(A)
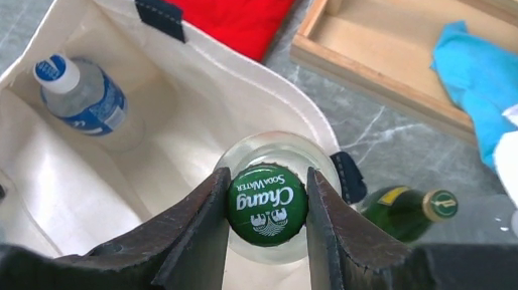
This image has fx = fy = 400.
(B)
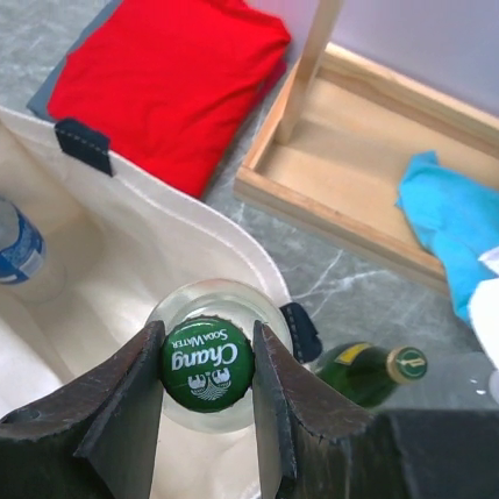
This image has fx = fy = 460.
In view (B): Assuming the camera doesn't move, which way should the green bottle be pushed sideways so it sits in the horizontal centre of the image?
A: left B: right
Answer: A
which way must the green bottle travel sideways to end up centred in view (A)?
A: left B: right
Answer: A
